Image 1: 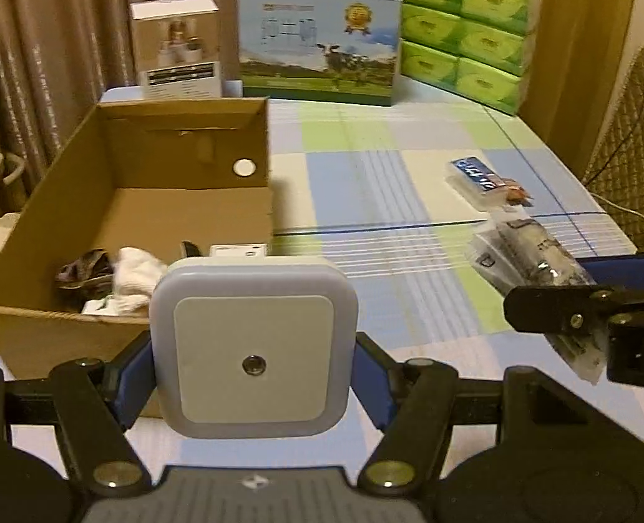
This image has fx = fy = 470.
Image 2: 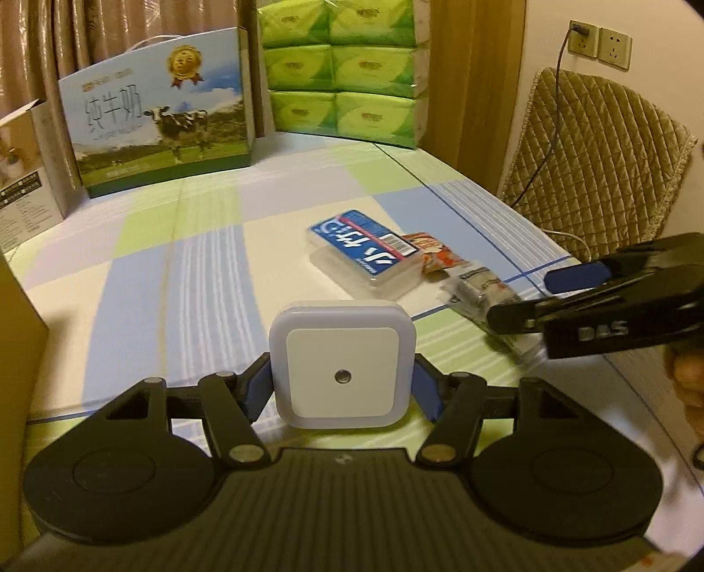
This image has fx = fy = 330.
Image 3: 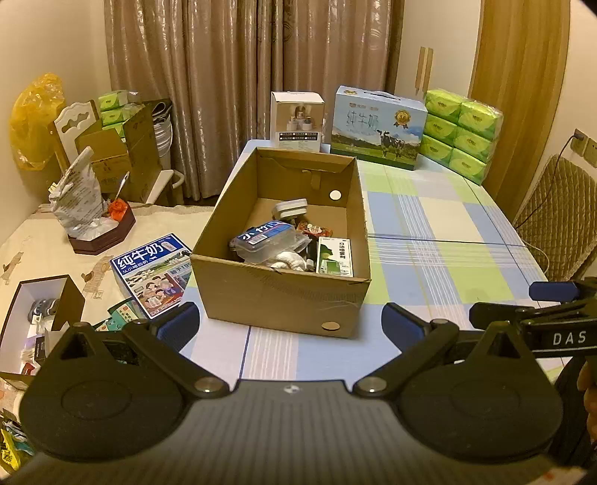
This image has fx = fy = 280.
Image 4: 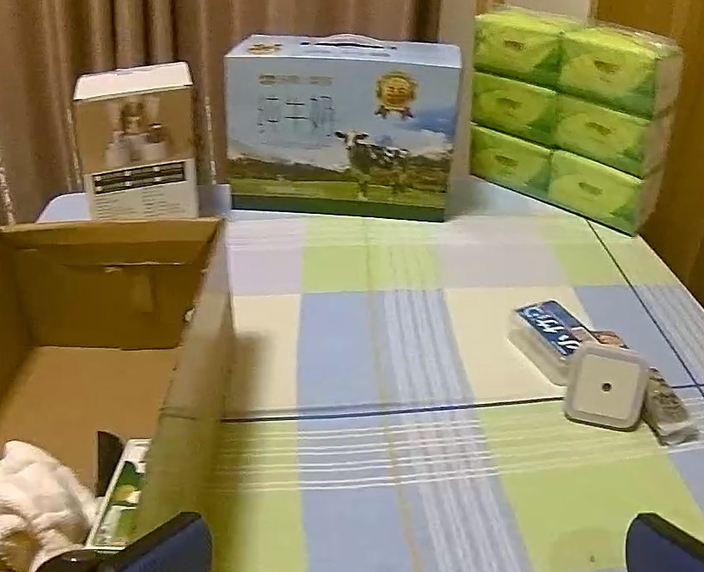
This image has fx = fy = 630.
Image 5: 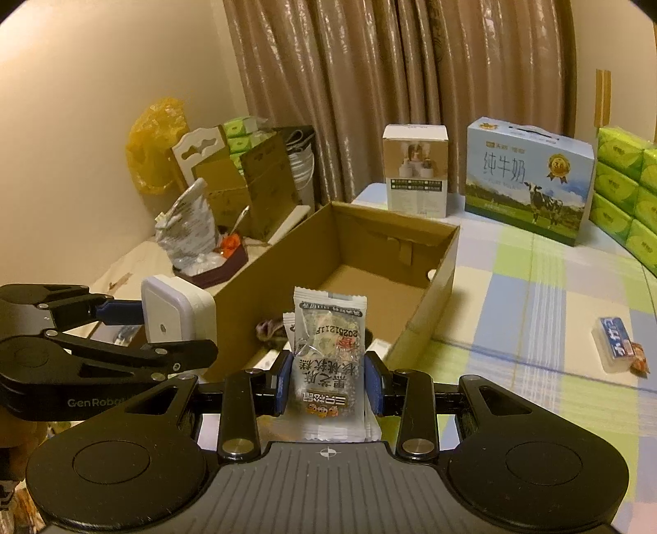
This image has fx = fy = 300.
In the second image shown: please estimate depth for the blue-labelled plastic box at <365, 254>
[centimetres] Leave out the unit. 23.3
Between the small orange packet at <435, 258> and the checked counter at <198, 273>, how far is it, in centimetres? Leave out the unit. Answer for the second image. 19.9
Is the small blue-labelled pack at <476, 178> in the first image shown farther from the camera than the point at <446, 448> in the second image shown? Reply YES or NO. YES.
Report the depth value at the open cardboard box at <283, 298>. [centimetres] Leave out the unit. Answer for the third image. 33.6
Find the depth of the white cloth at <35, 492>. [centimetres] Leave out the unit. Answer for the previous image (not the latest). 34.8
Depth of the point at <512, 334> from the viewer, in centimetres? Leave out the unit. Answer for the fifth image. 38.7
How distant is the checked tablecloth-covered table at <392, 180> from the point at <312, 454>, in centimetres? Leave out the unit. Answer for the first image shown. 40.9
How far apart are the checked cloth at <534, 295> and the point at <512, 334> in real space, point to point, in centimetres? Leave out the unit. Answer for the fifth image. 10.1
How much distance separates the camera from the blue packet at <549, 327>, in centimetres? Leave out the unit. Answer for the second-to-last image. 55.4
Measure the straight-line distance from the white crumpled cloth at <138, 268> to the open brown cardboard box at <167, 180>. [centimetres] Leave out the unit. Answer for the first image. 20.4
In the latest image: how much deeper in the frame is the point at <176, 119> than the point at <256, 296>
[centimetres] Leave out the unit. 81.7
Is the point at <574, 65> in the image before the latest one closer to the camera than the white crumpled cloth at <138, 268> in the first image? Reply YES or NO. NO.
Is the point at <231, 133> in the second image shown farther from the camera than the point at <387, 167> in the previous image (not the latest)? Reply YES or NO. NO.
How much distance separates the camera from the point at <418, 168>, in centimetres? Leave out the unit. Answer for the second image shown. 42.7
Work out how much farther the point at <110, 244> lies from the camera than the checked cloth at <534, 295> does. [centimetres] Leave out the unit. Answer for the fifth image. 88.0
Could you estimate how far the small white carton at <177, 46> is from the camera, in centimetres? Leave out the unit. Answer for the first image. 65.1
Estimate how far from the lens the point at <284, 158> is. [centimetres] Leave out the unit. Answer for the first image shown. 66.4
